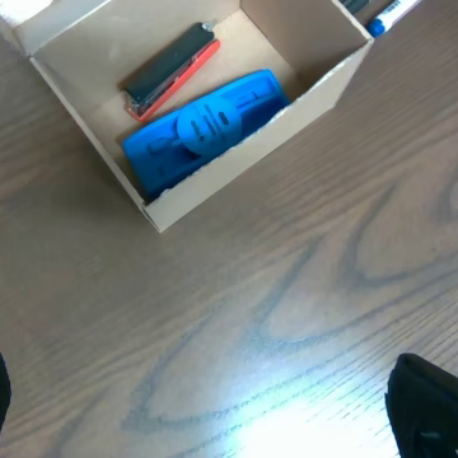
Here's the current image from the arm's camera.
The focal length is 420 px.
**Question:** What about the cardboard at pixel x=87, y=40, within 500 millimeters of the jaw tips? (Y/N)
**Answer:** Y

